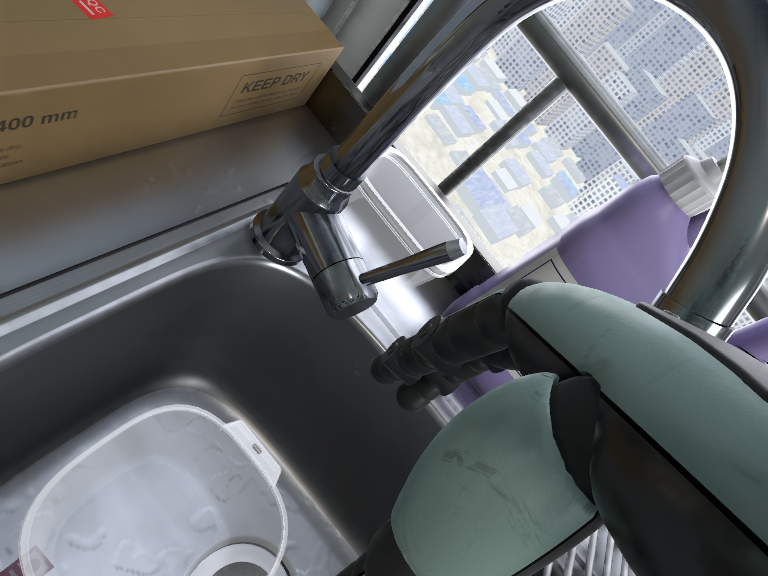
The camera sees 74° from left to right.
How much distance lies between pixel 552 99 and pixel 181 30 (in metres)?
0.348

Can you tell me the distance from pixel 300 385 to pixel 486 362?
35.3cm

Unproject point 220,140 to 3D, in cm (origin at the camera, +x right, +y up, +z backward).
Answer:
(-13.9, 12.6, -43.5)

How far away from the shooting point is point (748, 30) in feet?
0.551

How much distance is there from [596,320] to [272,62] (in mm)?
397

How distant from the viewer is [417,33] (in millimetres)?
542

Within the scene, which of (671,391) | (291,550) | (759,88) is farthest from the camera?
(291,550)

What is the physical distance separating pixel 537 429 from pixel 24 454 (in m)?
0.457

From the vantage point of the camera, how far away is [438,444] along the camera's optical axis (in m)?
0.083

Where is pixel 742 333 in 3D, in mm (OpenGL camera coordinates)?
(259, -33, -370)

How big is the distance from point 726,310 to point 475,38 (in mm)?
178

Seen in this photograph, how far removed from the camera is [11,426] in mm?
340

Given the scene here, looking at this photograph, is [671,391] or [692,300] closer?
[671,391]

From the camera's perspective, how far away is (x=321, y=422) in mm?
502

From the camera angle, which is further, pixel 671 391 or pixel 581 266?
pixel 581 266

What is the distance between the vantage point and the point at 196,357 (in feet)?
1.627

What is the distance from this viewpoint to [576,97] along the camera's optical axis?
0.499 metres

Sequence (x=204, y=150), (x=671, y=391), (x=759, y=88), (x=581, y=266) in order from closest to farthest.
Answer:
(x=671, y=391), (x=759, y=88), (x=581, y=266), (x=204, y=150)

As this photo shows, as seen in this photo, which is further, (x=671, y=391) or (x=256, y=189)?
(x=256, y=189)

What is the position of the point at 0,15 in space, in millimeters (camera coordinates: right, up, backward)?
(-203, 144, -271)

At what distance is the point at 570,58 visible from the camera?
1.597ft

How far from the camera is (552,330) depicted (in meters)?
0.091

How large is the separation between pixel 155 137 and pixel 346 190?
0.506ft
